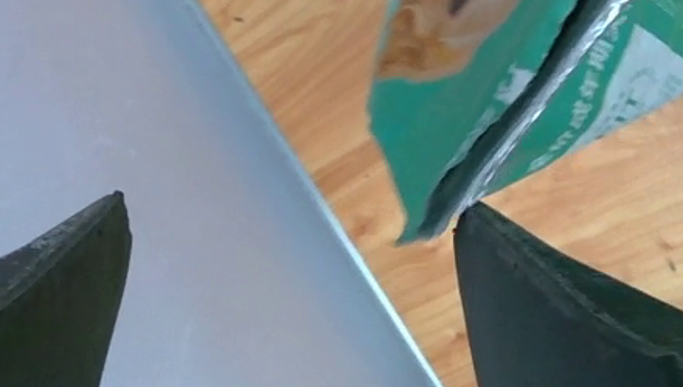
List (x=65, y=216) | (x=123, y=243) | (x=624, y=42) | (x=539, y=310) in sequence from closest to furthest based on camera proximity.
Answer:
(x=539, y=310)
(x=123, y=243)
(x=624, y=42)
(x=65, y=216)

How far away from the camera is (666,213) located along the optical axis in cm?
47.5

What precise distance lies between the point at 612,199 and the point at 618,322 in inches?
16.90

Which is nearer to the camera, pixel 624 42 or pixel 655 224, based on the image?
pixel 624 42

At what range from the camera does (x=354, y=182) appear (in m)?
0.576

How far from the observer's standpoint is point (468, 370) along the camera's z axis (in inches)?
22.82

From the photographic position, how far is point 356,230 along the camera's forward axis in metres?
0.588

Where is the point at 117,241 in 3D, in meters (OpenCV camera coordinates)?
(-0.045, 0.010, 0.134)

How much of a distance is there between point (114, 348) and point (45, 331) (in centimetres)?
34.9

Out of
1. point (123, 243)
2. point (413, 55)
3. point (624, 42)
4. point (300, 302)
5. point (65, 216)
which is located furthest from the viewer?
point (300, 302)

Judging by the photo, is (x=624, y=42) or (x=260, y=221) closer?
(x=624, y=42)

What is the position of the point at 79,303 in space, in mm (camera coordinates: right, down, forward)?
(-44, 18, 111)

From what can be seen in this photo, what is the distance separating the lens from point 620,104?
0.218 meters

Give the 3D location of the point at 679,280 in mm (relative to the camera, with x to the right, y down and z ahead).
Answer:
(232, 59, 484)

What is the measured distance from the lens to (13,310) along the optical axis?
0.278 feet

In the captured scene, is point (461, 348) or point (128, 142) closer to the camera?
point (128, 142)

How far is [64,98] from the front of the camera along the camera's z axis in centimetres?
48.1

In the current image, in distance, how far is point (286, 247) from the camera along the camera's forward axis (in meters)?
0.580

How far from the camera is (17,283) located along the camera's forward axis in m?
0.091

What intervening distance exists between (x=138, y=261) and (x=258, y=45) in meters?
0.222

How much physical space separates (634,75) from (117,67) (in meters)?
0.428

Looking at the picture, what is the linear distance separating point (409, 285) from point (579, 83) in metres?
0.407

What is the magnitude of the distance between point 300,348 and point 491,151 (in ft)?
1.364
